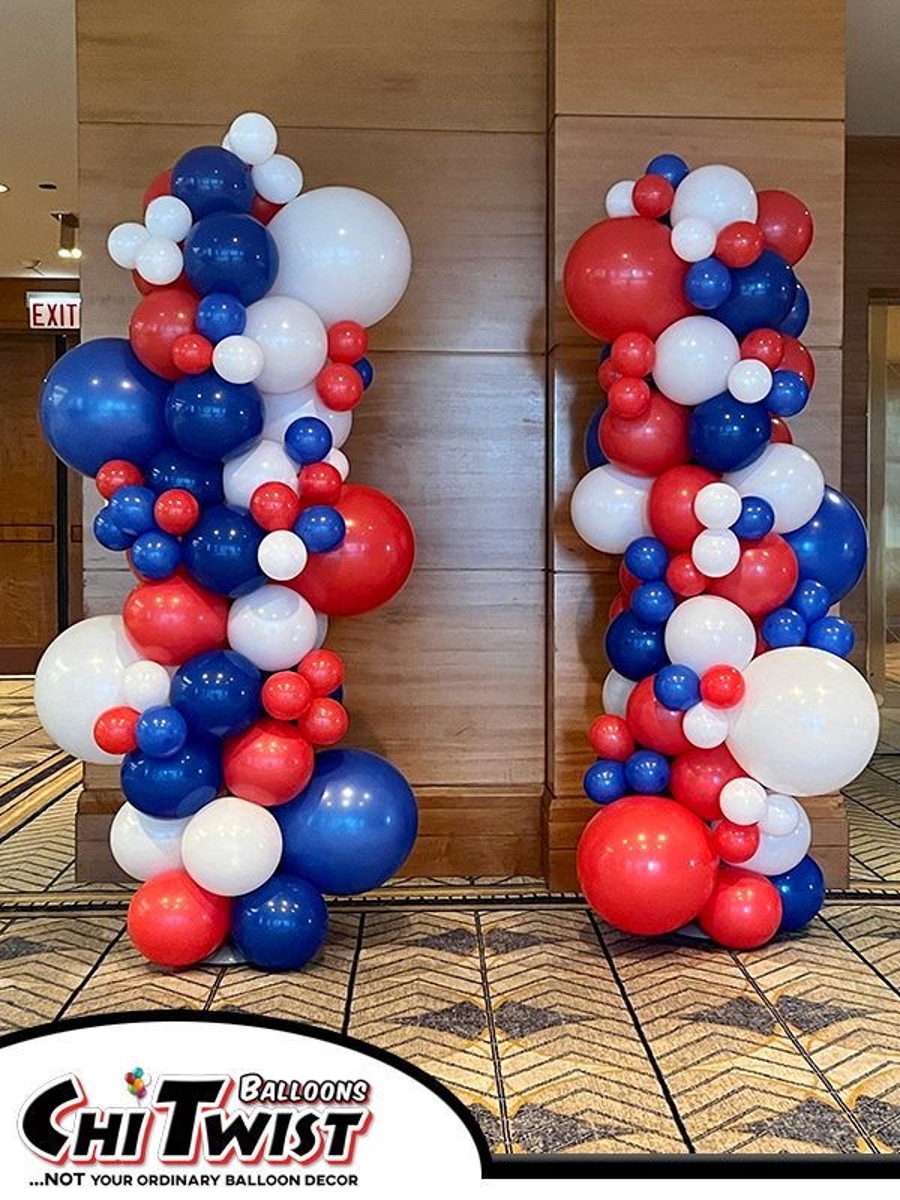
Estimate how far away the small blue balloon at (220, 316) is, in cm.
249.2
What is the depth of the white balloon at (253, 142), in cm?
259.4
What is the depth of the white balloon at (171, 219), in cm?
255.3
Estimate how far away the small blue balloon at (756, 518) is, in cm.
268.0
